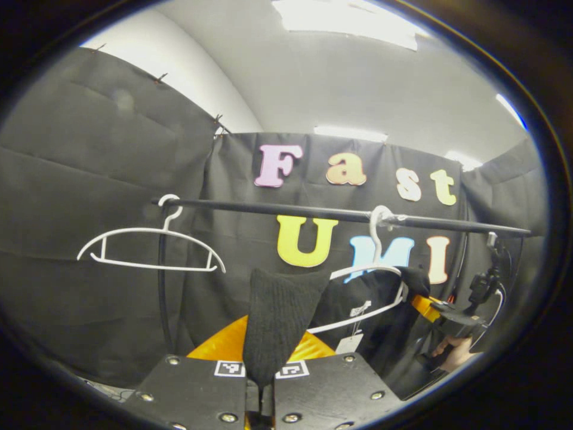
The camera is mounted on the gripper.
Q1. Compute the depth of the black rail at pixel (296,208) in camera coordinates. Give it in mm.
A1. About 301 millimeters.

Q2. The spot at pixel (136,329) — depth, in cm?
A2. Around 56.4 centimeters.

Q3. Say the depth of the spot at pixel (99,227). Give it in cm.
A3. That's 49.2 centimeters.

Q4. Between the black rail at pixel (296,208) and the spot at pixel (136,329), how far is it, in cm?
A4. Best guess: 105.5 centimeters.

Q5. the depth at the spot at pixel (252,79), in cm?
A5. It's about 192.1 centimeters away.

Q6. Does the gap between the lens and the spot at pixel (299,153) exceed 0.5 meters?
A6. Yes

